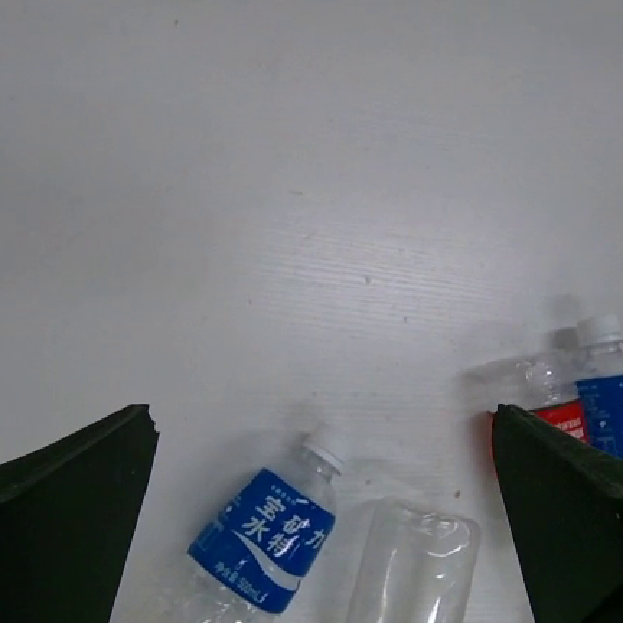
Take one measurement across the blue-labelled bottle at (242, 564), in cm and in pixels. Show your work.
Real span: about 6.6 cm
Endpoints: (198, 537), (292, 595)
Span in pixels = sqrt((292 - 198)^2 + (595 - 537)^2) = 110 px
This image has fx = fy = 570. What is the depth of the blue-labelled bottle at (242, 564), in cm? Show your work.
Distance = focal length * real span / span in pixels = 570 * 6.6 / 110 = 34.2 cm
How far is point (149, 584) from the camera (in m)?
0.362
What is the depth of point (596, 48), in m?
0.495
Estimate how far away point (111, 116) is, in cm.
38.5
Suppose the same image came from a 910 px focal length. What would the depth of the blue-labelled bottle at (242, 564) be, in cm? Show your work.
Distance = focal length * real span / span in pixels = 910 * 6.6 / 110 = 54.6 cm
